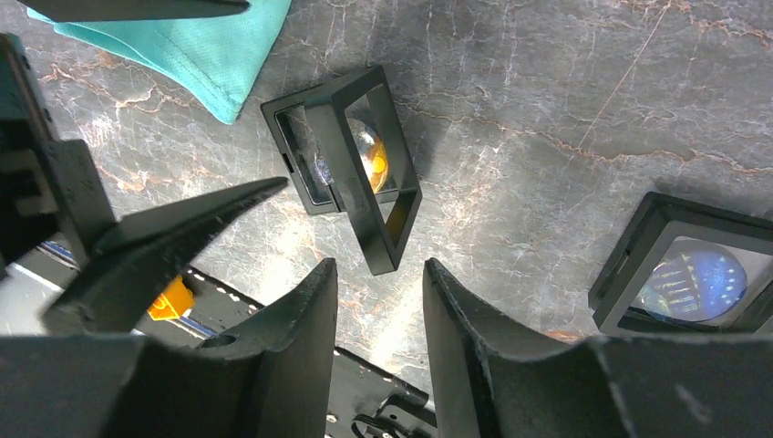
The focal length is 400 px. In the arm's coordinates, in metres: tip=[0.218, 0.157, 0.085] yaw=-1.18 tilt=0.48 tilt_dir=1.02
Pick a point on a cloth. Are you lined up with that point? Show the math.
Cloth: at (208, 52)
Going straight down, the gripper lands at: (383, 258)
Error right in the image: about -0.121 m
Error up in the image: about 0.065 m
Image right, in the arm's axes = (cos(yaw), sin(yaw)) = (cos(-1.18), sin(-1.18)) = (0.381, -0.925)
Image up, in the arm's axes = (-sin(yaw), cos(yaw)) = (0.925, 0.381)
Move = error right * image right + error up * image up = -0.121 * (0.381, -0.925) + 0.065 * (0.925, 0.381) = (0.014, 0.137) m
Target = tip + move = (0.218, 0.157) + (0.014, 0.137) = (0.232, 0.294) m
Distance to move = sqrt(0.014^2 + 0.137^2) = 0.138 m
Lined up (within 0.02 m)? 0.138 >= 0.02, so no
